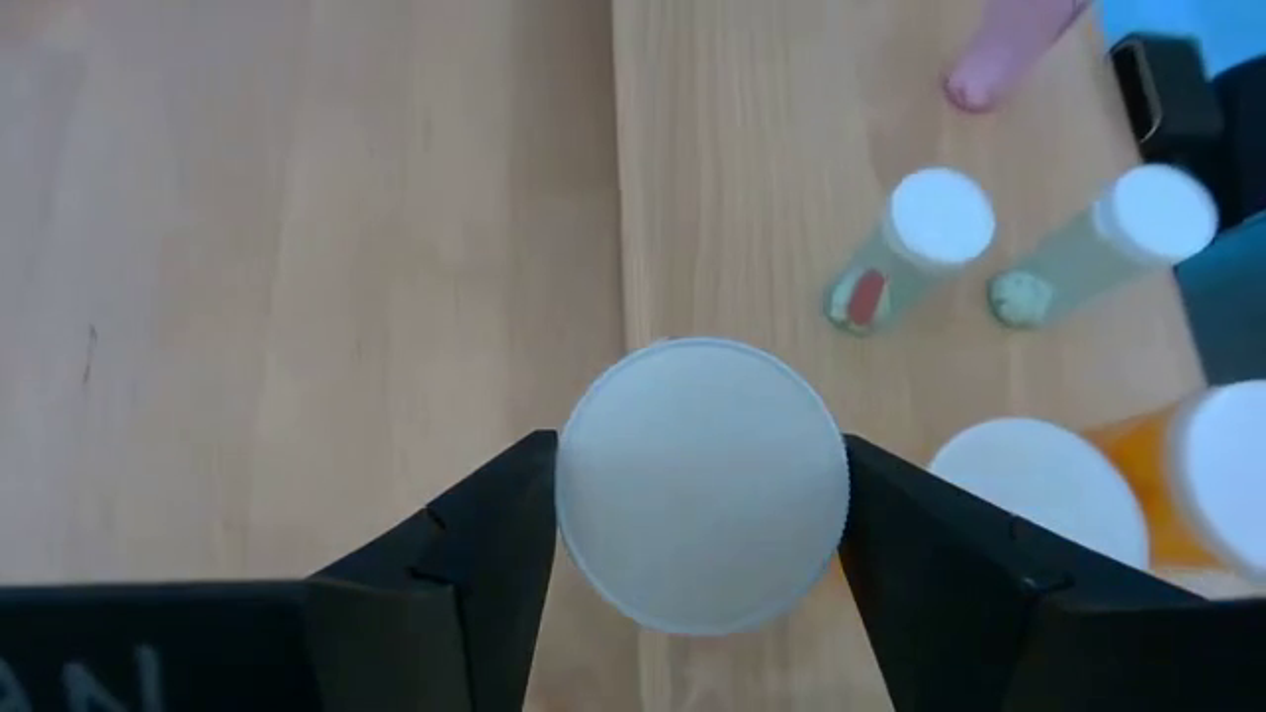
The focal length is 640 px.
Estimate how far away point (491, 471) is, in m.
0.09
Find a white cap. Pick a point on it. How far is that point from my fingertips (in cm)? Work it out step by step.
Where the fingertips would meet: at (698, 474), depth: about 11.0 cm
White cap: at (701, 471), depth: about 9.7 cm
Forward = object depth - fingertip depth = 9.7 - 11.0 = -1.3 cm
Right of the fingertips: about -0.1 cm
Down from the fingertips: about -0.3 cm
Straight-line distance = sqrt(forward^2 + right^2 + down^2) = sqrt((-1.3)^2 + (-0.1)^2 + (-0.3)^2) = 1.3 cm
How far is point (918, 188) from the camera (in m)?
0.16
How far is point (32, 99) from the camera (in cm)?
27.6
